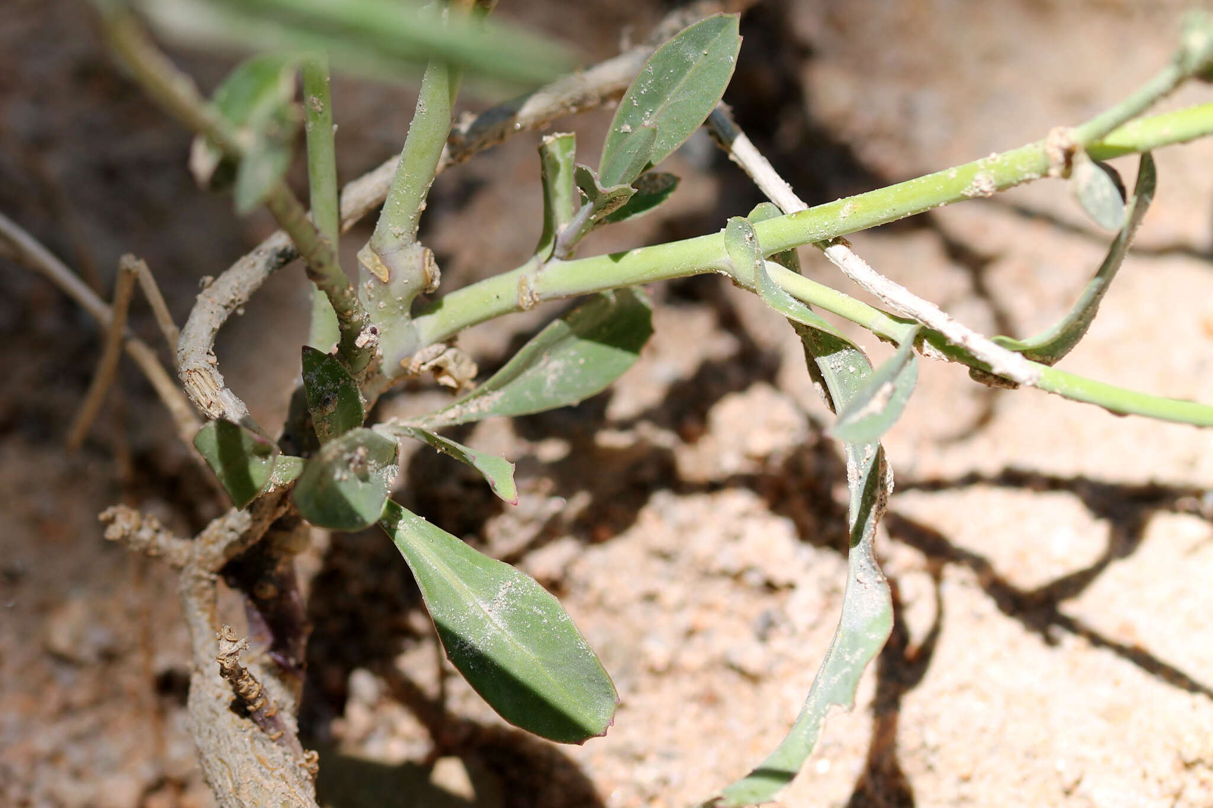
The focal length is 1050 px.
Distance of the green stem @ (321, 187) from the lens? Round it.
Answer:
That's 0.10m.
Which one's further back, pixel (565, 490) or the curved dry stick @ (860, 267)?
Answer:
pixel (565, 490)
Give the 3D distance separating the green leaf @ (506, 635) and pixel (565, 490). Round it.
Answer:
Around 0.04m, point to point.
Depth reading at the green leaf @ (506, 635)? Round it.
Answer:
About 0.10m from the camera.
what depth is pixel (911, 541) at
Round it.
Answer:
Looks like 0.13m.
